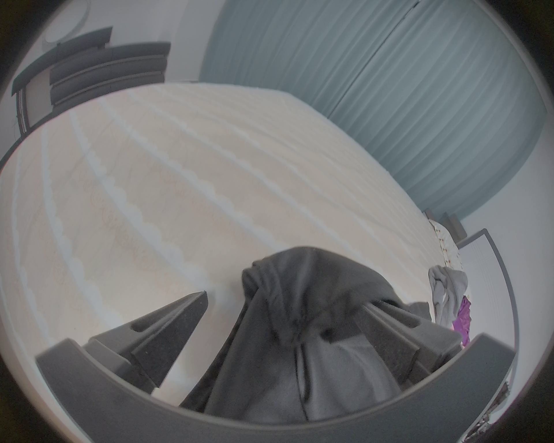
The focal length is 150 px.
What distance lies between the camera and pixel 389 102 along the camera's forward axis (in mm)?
772

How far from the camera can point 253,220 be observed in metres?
0.165

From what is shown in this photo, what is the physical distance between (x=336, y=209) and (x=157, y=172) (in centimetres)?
27.1

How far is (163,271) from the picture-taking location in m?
0.100

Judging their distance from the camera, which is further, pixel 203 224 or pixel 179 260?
pixel 203 224

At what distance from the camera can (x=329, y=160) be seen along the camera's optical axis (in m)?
0.373

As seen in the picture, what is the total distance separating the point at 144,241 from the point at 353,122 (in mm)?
1440

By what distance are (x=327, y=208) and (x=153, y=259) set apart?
9.47 inches

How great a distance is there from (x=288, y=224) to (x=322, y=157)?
268 mm

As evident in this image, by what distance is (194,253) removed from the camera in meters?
0.120

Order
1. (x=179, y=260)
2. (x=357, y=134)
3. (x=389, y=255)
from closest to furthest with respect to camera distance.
(x=179, y=260)
(x=389, y=255)
(x=357, y=134)

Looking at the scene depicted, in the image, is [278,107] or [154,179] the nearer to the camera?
[154,179]

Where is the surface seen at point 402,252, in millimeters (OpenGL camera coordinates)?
(321, -79, -307)

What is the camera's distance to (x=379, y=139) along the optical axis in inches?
38.77

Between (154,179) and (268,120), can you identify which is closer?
(154,179)

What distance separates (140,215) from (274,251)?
0.140 metres

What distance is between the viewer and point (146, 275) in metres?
0.092

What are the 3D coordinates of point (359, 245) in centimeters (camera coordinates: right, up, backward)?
(13.8, -3.9, -23.0)

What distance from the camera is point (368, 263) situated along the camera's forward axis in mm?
215

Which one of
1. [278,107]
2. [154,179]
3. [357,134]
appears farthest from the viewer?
[357,134]

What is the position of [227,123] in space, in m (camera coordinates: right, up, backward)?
(-0.099, 0.199, -0.262)

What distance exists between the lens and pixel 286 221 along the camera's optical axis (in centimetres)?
18.6

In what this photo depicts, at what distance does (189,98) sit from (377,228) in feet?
1.783
